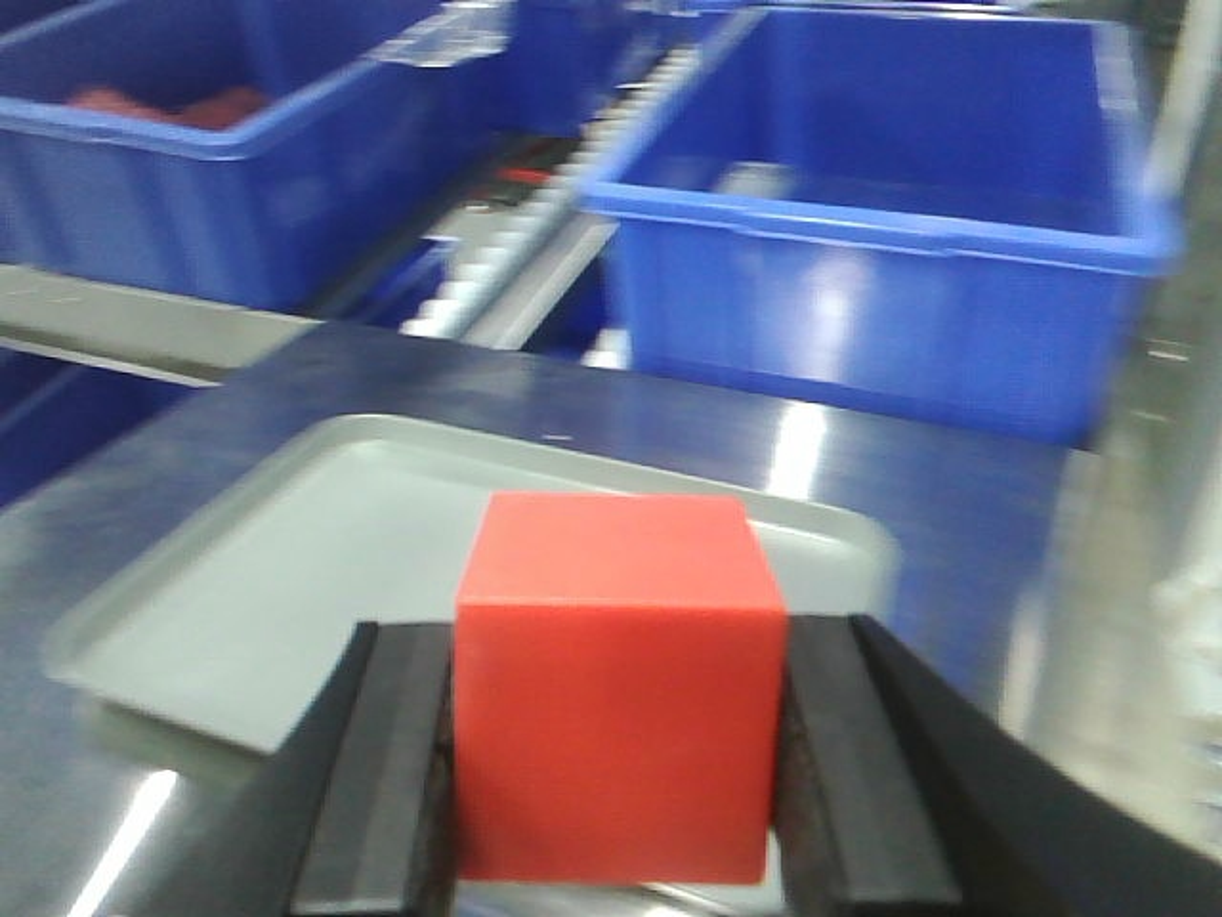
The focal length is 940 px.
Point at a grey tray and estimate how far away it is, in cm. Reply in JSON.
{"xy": [266, 556], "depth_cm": 49.3}
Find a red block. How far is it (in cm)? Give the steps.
Pixel: (617, 719)
Edges: (455, 686), (782, 693)
Span in pixels = √((782 - 455)² + (693 - 686)²) = 327 px
Actual span ≈ 3.4 cm
Depth = focal length × actual span / span in pixels = 940 × 3.4 / 327 = 9.8 cm
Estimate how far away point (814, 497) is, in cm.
54.4
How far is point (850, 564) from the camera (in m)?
0.498
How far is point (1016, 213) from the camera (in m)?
0.878
